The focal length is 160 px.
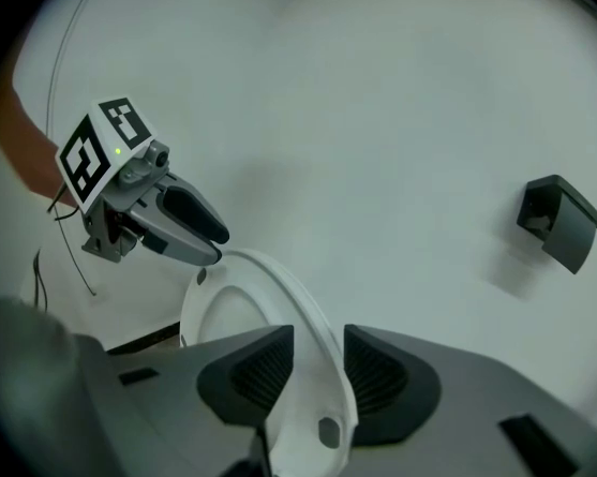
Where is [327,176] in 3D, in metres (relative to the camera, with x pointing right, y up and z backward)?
(0.058, 0.130, -0.321)

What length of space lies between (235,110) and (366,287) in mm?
689

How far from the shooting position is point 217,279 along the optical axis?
21.1 cm

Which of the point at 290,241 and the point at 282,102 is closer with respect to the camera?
the point at 290,241

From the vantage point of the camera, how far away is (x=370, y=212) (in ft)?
0.904

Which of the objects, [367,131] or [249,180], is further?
[249,180]

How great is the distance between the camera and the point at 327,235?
307 mm

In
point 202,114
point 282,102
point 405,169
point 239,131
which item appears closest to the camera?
point 405,169

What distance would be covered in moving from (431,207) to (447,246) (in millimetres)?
73

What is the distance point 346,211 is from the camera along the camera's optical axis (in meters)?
0.296

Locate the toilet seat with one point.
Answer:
(289, 294)

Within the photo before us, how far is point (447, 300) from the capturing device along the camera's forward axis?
0.197 m

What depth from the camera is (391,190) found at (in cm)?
26.1

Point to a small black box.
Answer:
(560, 221)

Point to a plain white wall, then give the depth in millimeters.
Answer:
(376,102), 293 millimeters

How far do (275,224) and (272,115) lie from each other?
0.336 m

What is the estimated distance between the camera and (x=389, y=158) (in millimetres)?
268

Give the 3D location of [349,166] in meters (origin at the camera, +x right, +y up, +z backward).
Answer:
(0.101, 0.146, -0.302)

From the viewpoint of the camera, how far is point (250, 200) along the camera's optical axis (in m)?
0.406

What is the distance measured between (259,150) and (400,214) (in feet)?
1.258
